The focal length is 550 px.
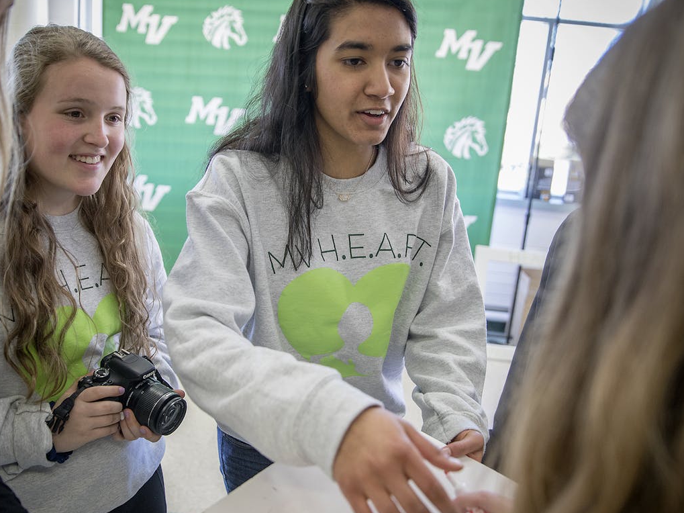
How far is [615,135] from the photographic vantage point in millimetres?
433

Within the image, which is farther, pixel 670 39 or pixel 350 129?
pixel 350 129

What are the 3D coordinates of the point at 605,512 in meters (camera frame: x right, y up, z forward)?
(0.18, -0.18, 0.39)

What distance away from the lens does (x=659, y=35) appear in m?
0.43

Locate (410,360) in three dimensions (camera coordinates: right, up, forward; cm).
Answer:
(13, -20, 106)

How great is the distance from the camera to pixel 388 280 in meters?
1.02

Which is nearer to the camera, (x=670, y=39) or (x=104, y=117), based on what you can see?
(x=670, y=39)

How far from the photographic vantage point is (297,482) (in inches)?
28.5

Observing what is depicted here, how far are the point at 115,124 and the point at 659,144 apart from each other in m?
1.11

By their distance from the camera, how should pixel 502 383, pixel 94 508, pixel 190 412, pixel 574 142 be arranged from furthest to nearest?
pixel 190 412 > pixel 502 383 > pixel 94 508 > pixel 574 142

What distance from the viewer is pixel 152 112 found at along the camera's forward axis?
311cm

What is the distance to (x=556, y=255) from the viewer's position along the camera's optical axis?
106 cm

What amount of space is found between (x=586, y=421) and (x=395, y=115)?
78 centimetres

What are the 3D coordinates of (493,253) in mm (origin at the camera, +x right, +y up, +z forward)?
(747, 13, 2772)

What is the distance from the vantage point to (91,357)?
1059 millimetres

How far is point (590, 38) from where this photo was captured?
4051 mm

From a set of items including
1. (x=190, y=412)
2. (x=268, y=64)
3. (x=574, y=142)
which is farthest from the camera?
(x=190, y=412)

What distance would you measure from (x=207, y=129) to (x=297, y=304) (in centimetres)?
241

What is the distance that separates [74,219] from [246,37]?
222 cm

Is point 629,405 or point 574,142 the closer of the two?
point 629,405

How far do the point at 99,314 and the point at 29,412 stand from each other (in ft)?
0.72

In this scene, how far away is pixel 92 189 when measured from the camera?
1.13 metres

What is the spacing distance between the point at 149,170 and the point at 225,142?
2.26m
